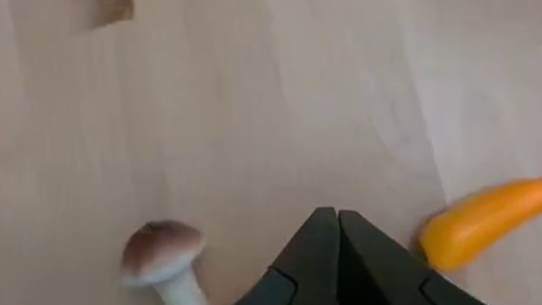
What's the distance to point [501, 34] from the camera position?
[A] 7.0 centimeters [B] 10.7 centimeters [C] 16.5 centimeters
C

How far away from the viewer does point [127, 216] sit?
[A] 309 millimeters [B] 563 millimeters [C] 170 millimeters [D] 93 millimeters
C

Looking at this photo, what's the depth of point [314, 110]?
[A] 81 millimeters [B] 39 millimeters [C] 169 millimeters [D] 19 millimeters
C

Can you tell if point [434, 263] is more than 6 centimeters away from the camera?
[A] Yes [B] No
A

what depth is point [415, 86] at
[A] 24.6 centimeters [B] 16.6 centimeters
B

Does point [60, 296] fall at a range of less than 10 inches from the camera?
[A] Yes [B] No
A

